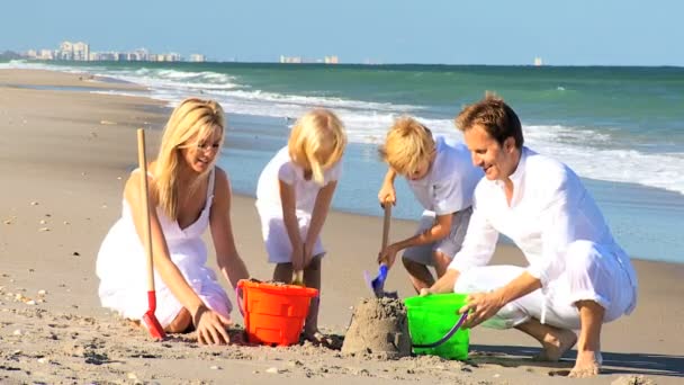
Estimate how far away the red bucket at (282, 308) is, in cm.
871.1
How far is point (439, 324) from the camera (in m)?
8.94
